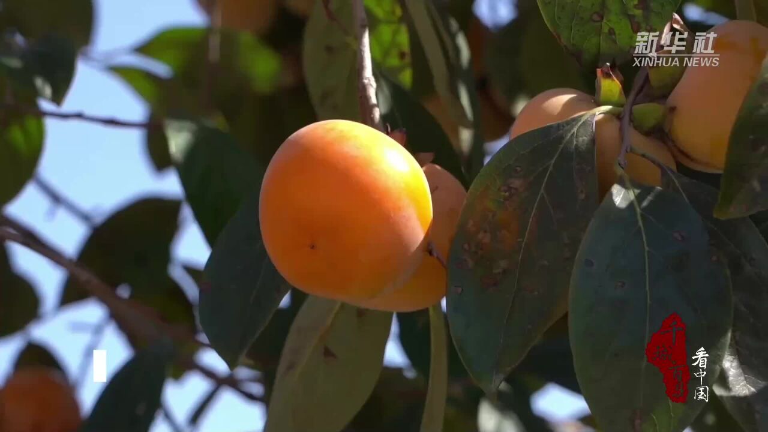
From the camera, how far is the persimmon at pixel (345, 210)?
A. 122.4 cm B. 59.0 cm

B. 59.0 cm

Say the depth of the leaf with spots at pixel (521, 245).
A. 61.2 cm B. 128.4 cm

A. 61.2 cm

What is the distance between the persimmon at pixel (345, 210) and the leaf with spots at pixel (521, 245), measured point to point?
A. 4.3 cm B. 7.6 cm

B. 7.6 cm

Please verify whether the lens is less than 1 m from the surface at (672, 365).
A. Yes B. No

A. Yes

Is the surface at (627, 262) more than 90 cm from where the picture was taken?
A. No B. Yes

A. No

